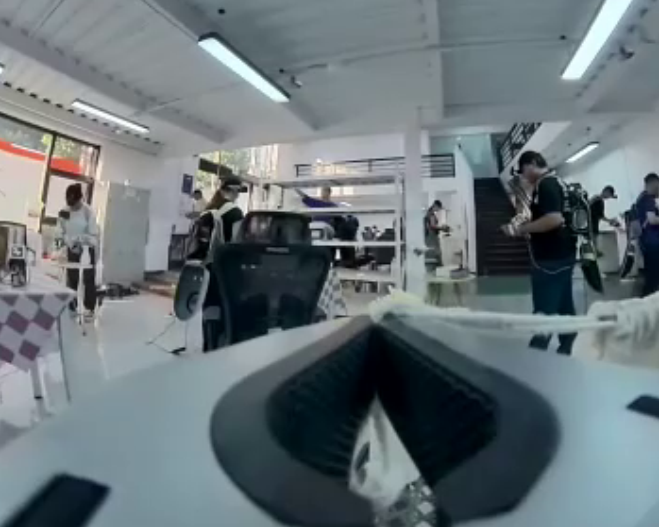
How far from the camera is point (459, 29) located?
68.19 inches

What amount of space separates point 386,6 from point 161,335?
12.399ft

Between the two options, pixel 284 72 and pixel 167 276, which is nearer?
pixel 284 72

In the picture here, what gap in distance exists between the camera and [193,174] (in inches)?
201.76

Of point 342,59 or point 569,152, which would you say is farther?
point 569,152

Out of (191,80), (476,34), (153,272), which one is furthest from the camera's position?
(153,272)

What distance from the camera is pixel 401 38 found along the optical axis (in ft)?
6.47

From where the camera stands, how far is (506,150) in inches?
172.13

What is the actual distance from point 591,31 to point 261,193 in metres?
4.23

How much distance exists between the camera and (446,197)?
4.70 meters

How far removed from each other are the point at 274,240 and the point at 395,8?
2049 mm

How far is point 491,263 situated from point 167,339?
493.1cm

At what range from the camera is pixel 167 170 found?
5152 mm

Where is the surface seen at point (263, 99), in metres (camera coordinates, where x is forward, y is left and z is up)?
(3.311, 0.940, 2.098)

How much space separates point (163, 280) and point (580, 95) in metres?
7.61

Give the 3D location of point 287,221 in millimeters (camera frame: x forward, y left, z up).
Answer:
(1237, 182, 175)

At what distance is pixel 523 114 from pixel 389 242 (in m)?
2.56

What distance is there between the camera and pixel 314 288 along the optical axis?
1.40 metres

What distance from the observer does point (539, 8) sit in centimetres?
127.9

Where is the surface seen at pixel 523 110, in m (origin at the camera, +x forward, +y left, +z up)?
(2.875, -2.618, 1.932)

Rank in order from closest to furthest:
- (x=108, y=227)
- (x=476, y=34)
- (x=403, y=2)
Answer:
1. (x=403, y=2)
2. (x=476, y=34)
3. (x=108, y=227)

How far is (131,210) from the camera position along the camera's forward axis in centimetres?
478.4

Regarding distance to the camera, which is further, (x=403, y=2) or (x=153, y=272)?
(x=153, y=272)
